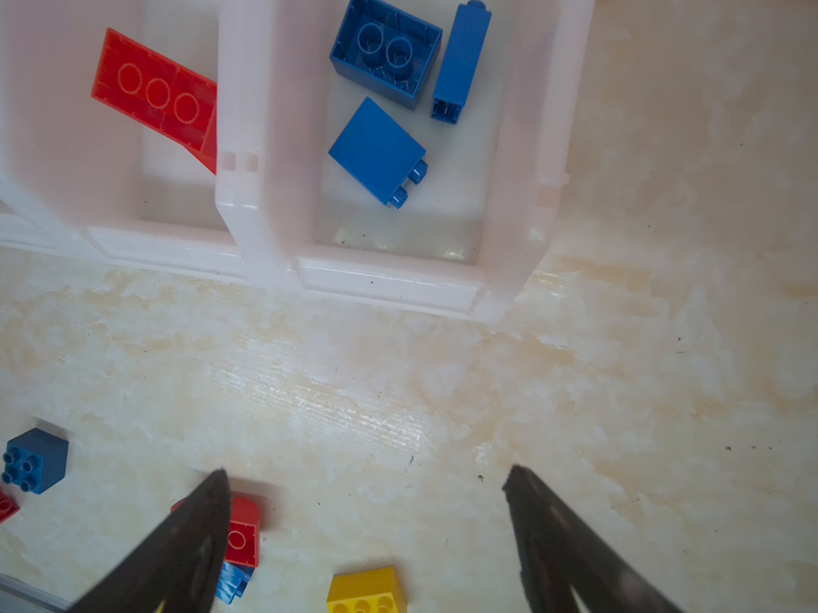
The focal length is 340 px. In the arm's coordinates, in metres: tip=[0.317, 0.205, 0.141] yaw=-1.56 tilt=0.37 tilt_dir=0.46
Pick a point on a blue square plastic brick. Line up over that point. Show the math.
Blue square plastic brick: pixel (386, 47)
Going straight down, the gripper lands at: (397, 350)
Offset right in the picture ≈ -0.005 m
Offset up in the picture ≈ 0.155 m
Picture right, in the arm's axes = (cos(yaw), sin(yaw)) = (cos(-1.56), sin(-1.56)) = (0.011, -1.000)
Picture up, in the arm's axes = (-sin(yaw), cos(yaw)) = (1.000, 0.011)
Move = offset right * picture right + offset up * picture up = -0.005 * (0.011, -1.000) + 0.155 * (1.000, 0.011) = (0.155, 0.007) m
New position = tip + move = (0.317, 0.205) + (0.155, 0.007) = (0.472, 0.212) m
Distance to move = sqrt(0.155^2 + 0.007^2) = 0.155 m
Lined up already (within 0.02 m)? 0.155 >= 0.02, so no
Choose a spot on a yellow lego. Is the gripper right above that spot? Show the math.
Yellow lego: pixel (362, 592)
Going straight down, the gripper lands at: (397, 350)
Offset right in the picture ≈ -0.023 m
Offset up in the picture ≈ -0.157 m
Picture right, in the arm's axes = (cos(yaw), sin(yaw)) = (cos(-1.56), sin(-1.56)) = (0.011, -1.000)
Picture up, in the arm's axes = (-sin(yaw), cos(yaw)) = (1.000, 0.011)
Move = offset right * picture right + offset up * picture up = -0.023 * (0.011, -1.000) + (-0.157) * (1.000, 0.011) = (-0.157, 0.021) m
New position = tip + move = (0.317, 0.205) + (-0.157, 0.021) = (0.160, 0.226) m
Distance to move = sqrt((-0.157)^2 + 0.021^2) = 0.158 m
Lined up (within 0.02 m)? 0.158 >= 0.02, so no
